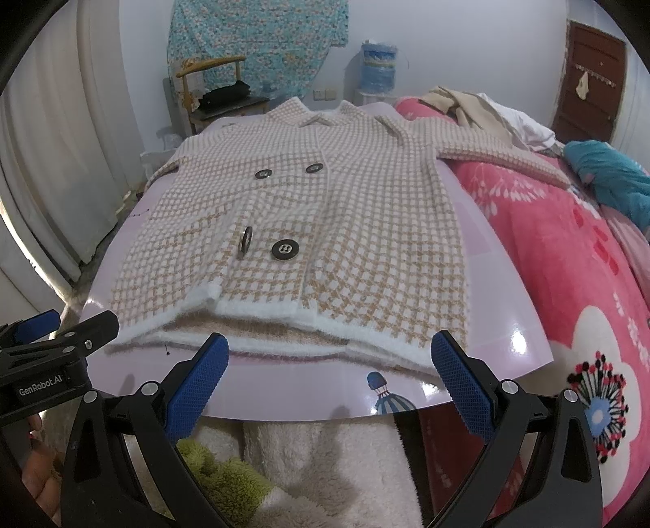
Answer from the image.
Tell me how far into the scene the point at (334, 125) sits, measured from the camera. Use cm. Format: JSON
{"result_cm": 52.6}
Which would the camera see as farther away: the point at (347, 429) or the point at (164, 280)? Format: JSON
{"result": "point at (164, 280)"}
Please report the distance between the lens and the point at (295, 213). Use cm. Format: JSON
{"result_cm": 28.0}
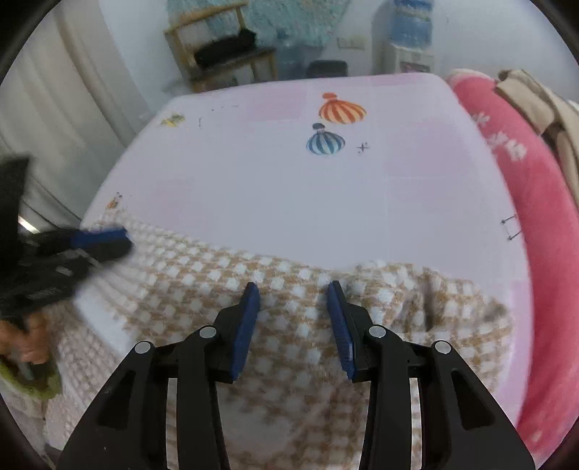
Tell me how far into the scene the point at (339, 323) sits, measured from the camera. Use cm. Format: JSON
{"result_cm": 8.9}
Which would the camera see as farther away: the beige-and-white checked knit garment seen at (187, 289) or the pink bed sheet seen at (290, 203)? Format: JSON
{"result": "pink bed sheet"}
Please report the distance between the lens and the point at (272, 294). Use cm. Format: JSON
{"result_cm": 12.1}
